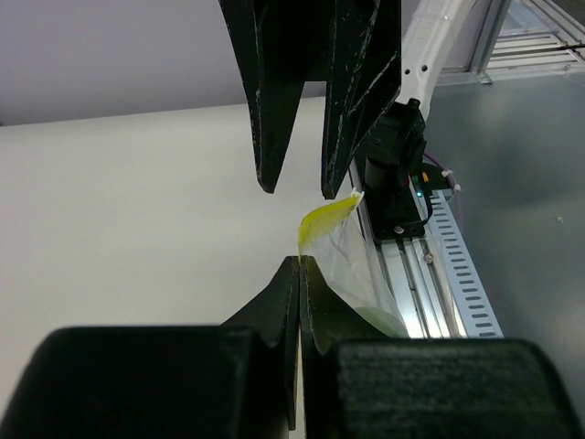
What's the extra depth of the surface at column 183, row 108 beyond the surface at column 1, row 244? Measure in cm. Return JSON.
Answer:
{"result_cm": 23.0}
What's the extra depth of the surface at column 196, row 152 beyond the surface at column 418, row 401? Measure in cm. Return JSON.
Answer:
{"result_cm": 59.7}
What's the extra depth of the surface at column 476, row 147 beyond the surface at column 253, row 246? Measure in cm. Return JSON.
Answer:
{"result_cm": 9.5}
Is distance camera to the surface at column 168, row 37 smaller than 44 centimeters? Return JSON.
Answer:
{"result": false}
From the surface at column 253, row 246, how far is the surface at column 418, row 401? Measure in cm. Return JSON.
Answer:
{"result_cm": 47.0}
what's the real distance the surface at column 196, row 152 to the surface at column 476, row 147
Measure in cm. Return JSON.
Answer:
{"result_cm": 47.7}
